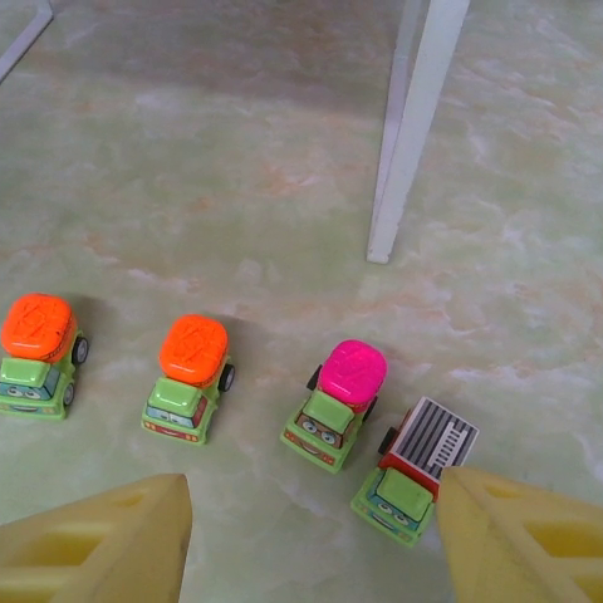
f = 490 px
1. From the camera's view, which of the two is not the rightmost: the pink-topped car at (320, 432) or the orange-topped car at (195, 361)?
The orange-topped car
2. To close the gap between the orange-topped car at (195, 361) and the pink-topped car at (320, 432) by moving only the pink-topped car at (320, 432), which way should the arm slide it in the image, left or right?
Left
